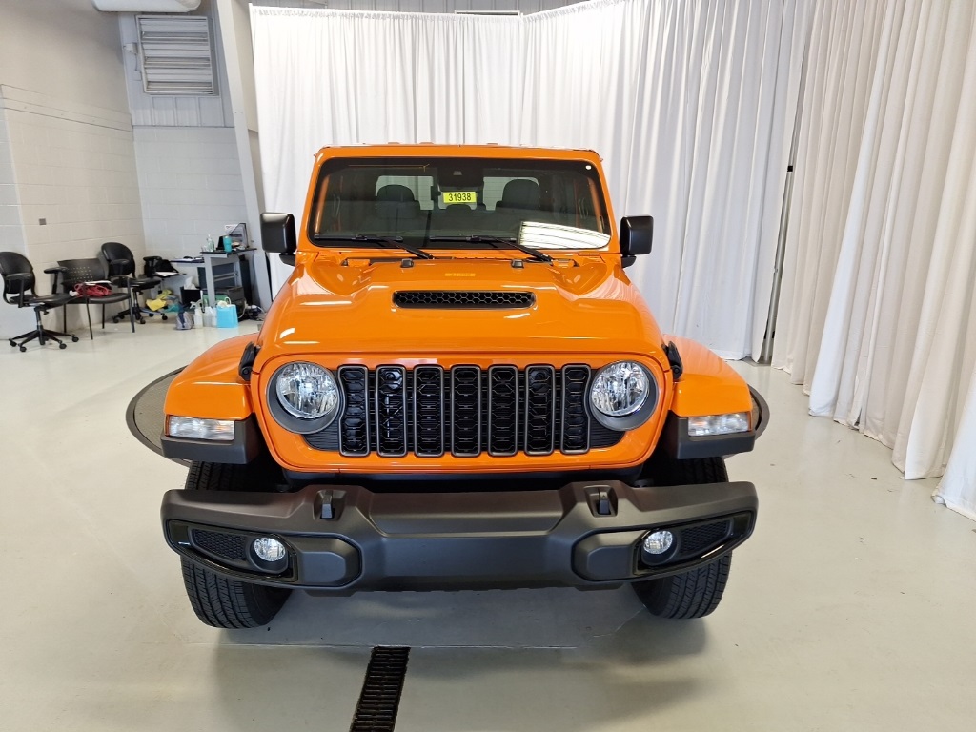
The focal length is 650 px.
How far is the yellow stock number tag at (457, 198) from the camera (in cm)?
320.1
